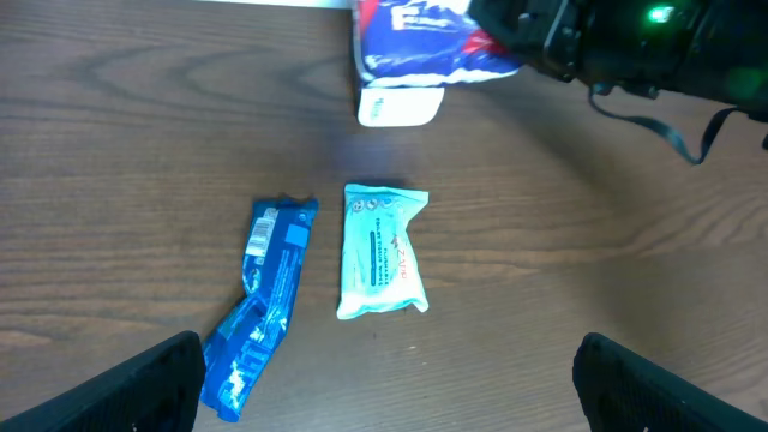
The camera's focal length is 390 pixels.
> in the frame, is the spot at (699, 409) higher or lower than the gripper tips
In the frame, the spot at (699, 409) appears lower than the gripper tips.
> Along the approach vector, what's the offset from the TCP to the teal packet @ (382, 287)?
0.209 m ahead.
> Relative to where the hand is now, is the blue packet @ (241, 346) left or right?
Confirmed: left.
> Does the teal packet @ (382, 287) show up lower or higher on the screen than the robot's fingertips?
The teal packet @ (382, 287) is higher in the picture.
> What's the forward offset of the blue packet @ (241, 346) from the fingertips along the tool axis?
0.158 m more.
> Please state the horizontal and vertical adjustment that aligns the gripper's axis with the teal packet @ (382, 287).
The sideways and vertical offset from the gripper's axis to the teal packet @ (382, 287) is 0.004 m to the left and 0.134 m down.
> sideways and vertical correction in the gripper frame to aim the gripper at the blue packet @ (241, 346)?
It's 0.114 m to the left and 0.153 m down in the gripper's frame.
